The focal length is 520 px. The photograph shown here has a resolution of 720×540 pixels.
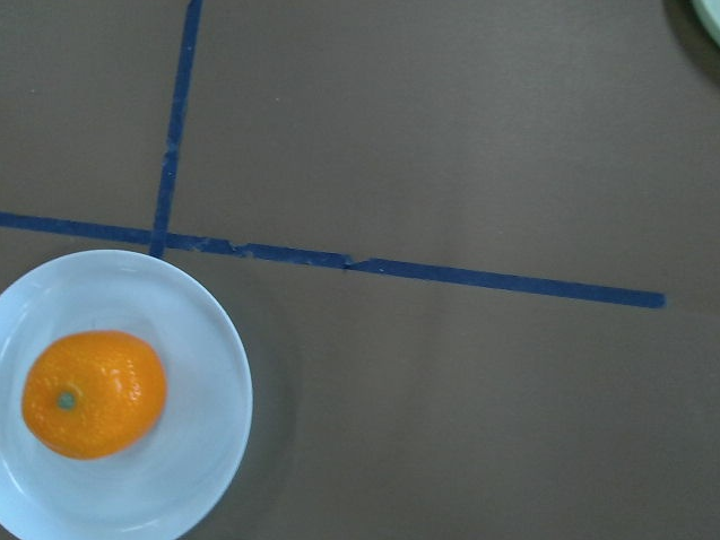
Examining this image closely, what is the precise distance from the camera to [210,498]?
319 millimetres

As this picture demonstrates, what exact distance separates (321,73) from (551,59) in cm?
15.0

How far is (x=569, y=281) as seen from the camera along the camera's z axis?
32.8cm

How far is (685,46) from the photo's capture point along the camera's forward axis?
0.333m

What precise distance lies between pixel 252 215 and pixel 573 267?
20.7 centimetres

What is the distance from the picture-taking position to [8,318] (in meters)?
0.334

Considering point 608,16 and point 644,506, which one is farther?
point 608,16

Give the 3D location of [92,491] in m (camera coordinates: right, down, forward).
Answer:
(-0.169, 0.140, 0.329)

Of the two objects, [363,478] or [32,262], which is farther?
[32,262]

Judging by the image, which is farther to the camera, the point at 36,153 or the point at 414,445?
the point at 36,153

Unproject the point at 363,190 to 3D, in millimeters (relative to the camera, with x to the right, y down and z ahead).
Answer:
(2, -52, 339)

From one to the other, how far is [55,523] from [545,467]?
306mm

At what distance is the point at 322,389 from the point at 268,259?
3.55 inches

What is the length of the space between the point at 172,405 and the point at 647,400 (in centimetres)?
29.5

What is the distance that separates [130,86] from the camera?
1.156 ft

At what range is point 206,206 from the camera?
343mm

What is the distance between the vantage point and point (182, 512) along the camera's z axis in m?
0.321

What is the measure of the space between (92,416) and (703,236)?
37.5 cm

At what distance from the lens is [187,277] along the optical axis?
1.055 ft

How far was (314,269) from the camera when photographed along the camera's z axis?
1.105 feet

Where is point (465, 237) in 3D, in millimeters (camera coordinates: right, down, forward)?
(67, -21, 333)
